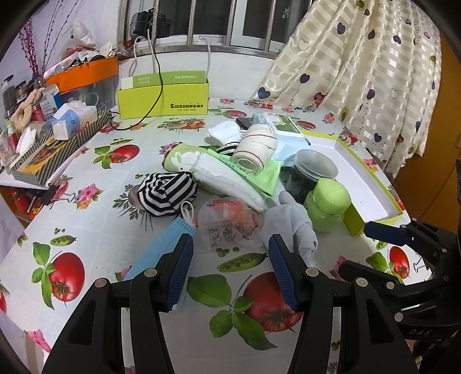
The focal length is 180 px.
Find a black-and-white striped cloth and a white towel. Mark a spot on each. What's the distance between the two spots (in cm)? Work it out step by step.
Black-and-white striped cloth: at (162, 192), depth ≈ 19.7 cm
White towel: at (209, 170), depth ≈ 20.2 cm
Difference in the image plane ≈ 6.0 cm
Depth difference = 20.2 − 19.7 = 0.5 cm
Distance = √(difference in the image plane² + depth difference²) = √(6.0² + 0.5²) = 6.0 cm
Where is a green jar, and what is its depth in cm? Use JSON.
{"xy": [325, 204], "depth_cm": 18.4}
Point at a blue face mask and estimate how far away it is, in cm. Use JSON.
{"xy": [165, 243], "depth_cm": 15.1}
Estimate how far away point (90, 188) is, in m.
0.228
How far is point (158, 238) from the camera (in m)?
0.152
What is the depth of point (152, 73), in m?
0.365
